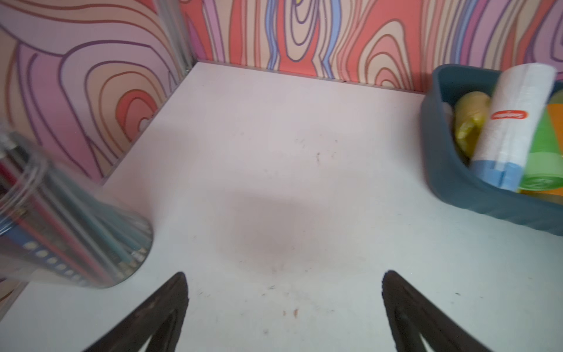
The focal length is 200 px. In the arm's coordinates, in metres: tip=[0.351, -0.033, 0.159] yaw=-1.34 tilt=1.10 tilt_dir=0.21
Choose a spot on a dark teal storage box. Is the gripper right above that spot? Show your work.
Dark teal storage box: at (454, 185)
Spot straight below the gripper: (276, 308)
Offset right in the image ≈ 0.217 m
Offset up in the image ≈ 0.116 m
Image right, in the arm's axes = (cos(yaw), sin(yaw)) = (cos(-1.34), sin(-1.34)) = (0.229, -0.973)
Image up, in the arm's axes = (-sin(yaw), cos(yaw)) = (0.973, 0.229)
Move = offset right × image right + offset up × image up = 0.217 × (0.229, -0.973) + 0.116 × (0.973, 0.229) = (0.163, -0.185) m
Goal = tip + move = (0.351, -0.033) + (0.163, -0.185) = (0.514, -0.218) m
Distance to move = √(0.163² + (-0.185)²) = 0.247 m
Lined up (within 0.02 m)? 0.247 ≥ 0.02, so no
